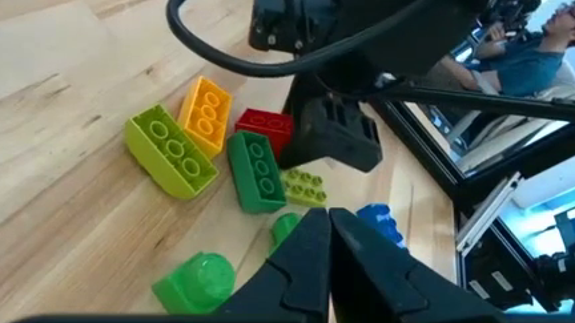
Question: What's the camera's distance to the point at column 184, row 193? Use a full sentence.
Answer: The range from the camera to the point at column 184, row 193 is 28.0 cm.

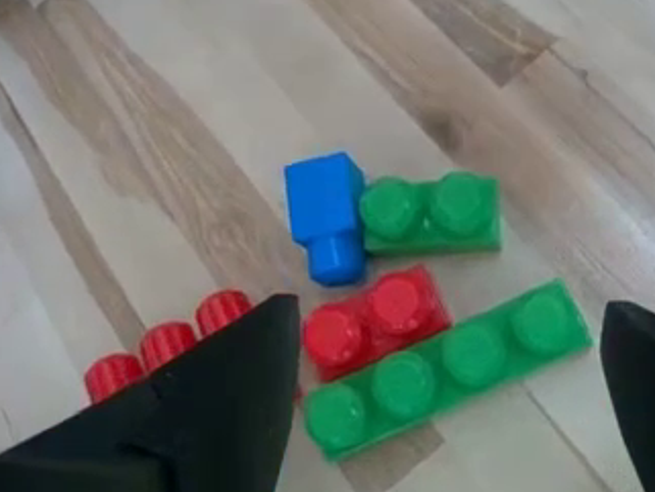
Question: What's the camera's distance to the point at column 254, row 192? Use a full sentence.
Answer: The range from the camera to the point at column 254, row 192 is 35.9 cm.

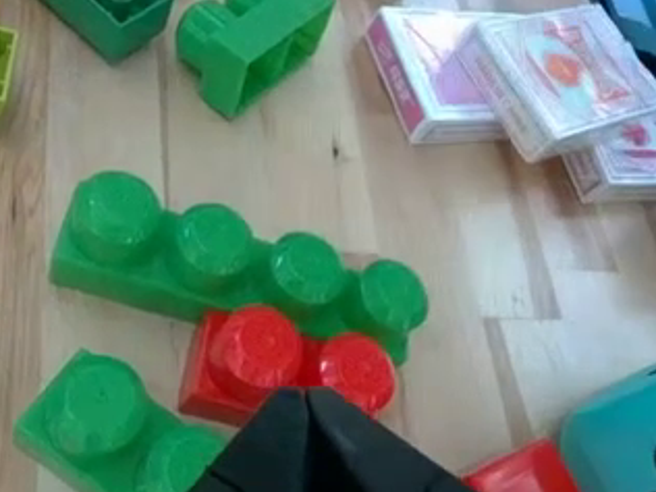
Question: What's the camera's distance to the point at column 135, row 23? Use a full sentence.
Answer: The range from the camera to the point at column 135, row 23 is 25.9 cm.

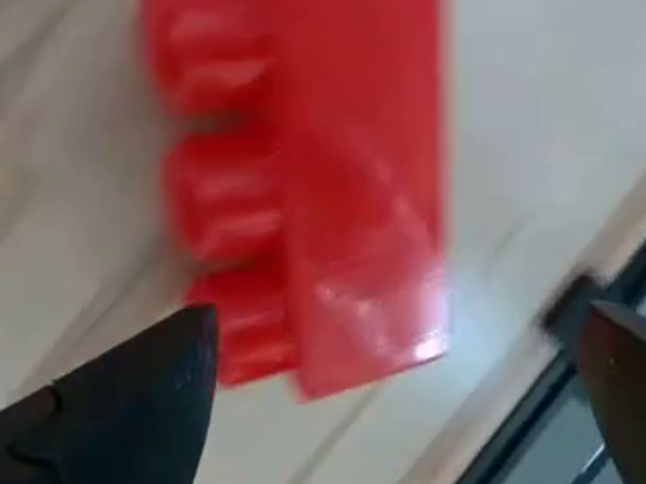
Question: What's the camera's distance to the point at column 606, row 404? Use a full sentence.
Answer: The range from the camera to the point at column 606, row 404 is 9.5 cm.

